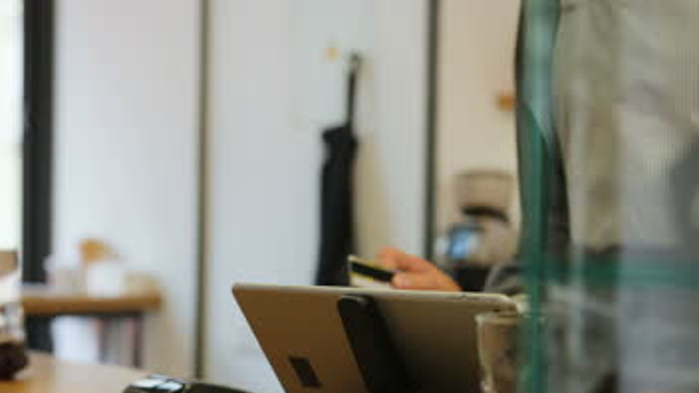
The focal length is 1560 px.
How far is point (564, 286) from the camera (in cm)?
94.3
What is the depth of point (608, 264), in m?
0.929
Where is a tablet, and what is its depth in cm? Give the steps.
Position in the image: (416, 346)
Endpoints: (241, 310), (479, 392)
Apparent size = sqrt((479 - 241)**2 + (392 - 310)**2) = 252 px
Real size ~ 21.6 cm
Distance from the camera = focal length * real size / apparent size = 1560 * 21.6 / 252 = 133.7 cm
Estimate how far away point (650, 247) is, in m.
0.925
